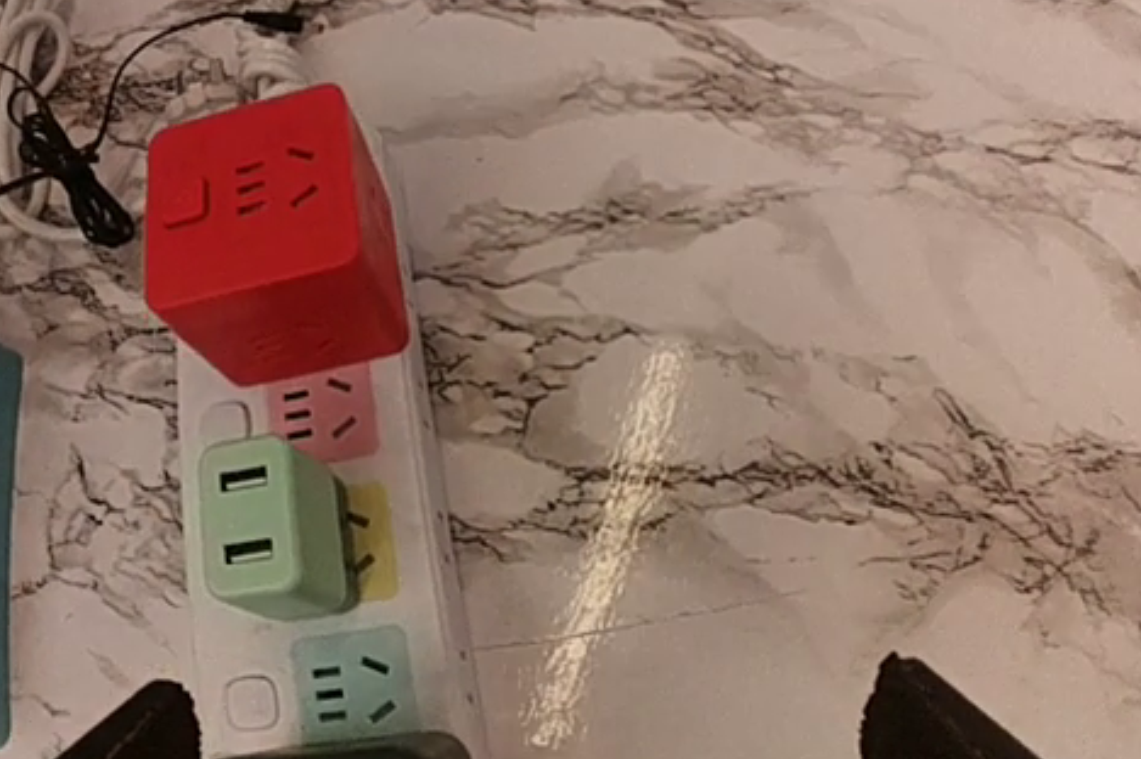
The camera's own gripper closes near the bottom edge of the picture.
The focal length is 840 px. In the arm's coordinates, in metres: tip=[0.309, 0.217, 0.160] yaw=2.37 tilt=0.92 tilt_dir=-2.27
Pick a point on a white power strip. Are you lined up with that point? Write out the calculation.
White power strip: pixel (259, 704)
Spot straight below the gripper: (573, 710)
Error right in the image ~ -0.086 m
Error up in the image ~ 0.000 m
Image right, in the arm's axes = (cos(yaw), sin(yaw)) = (cos(2.37), sin(2.37)) = (-0.717, 0.697)
Image up, in the arm's axes = (-sin(yaw), cos(yaw)) = (-0.697, -0.717)
Move = error right * image right + error up * image up = -0.086 * (-0.717, 0.697) + 0.000 * (-0.697, -0.717) = (0.062, -0.060) m
Goal = tip + move = (0.309, 0.217) + (0.062, -0.060) = (0.371, 0.157) m
Distance to move = sqrt(0.062**2 + (-0.060)**2) = 0.086 m
Lined up (within 0.02 m)? 0.086 >= 0.02, so no
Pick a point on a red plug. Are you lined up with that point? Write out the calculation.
Red plug: pixel (271, 242)
Spot straight below the gripper: (573, 710)
Error right in the image ~ -0.067 m
Error up in the image ~ 0.111 m
Image right, in the arm's axes = (cos(yaw), sin(yaw)) = (cos(2.37), sin(2.37)) = (-0.717, 0.697)
Image up, in the arm's axes = (-sin(yaw), cos(yaw)) = (-0.697, -0.717)
Move = error right * image right + error up * image up = -0.067 * (-0.717, 0.697) + 0.111 * (-0.697, -0.717) = (-0.029, -0.126) m
Goal = tip + move = (0.309, 0.217) + (-0.029, -0.126) = (0.280, 0.091) m
Distance to move = sqrt((-0.029)**2 + (-0.126)**2) = 0.129 m
Lined up (within 0.02 m)? 0.129 >= 0.02, so no
